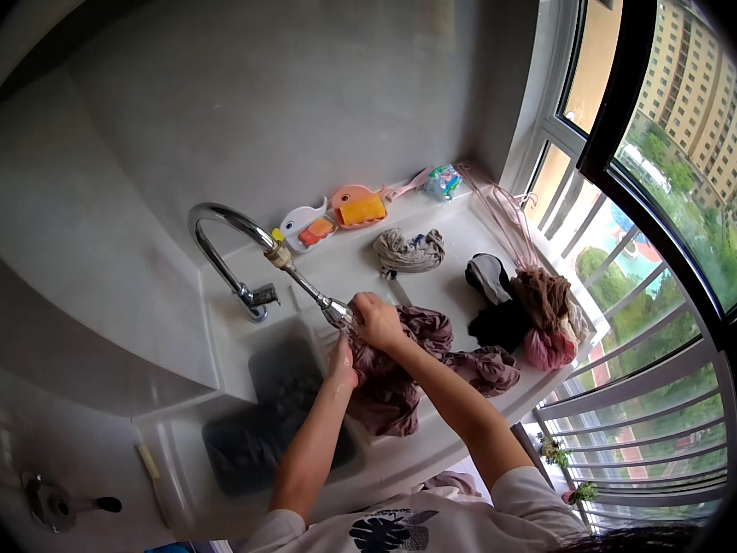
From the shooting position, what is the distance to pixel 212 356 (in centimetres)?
54.9

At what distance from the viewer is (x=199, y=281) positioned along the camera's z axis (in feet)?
2.093

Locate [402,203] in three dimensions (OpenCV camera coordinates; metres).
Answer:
(0.091, -0.195, 0.741)

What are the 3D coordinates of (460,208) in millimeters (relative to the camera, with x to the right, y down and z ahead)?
(278, -202, 808)

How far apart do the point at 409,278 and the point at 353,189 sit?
0.865ft

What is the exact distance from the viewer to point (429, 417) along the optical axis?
52.1 cm

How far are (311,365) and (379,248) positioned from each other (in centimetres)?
33.4

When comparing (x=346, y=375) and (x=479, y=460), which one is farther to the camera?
(x=346, y=375)

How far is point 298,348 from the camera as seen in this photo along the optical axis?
0.679m

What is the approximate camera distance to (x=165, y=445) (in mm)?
471

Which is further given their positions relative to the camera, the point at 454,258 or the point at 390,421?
the point at 454,258

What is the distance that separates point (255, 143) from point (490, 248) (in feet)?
2.112

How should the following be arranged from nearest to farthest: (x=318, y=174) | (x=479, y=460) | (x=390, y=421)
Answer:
(x=479, y=460), (x=390, y=421), (x=318, y=174)

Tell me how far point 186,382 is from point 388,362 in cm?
53.8

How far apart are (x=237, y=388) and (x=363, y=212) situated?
0.522 m

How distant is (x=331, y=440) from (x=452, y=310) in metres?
0.385

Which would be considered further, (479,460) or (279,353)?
(279,353)

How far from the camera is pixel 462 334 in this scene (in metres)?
0.603

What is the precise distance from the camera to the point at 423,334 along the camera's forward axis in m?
0.617

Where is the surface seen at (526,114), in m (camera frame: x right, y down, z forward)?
(0.431, -0.427, 0.581)

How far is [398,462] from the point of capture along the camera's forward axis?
46.0 centimetres

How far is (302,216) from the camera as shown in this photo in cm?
67.1

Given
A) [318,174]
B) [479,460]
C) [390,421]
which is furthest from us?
[318,174]
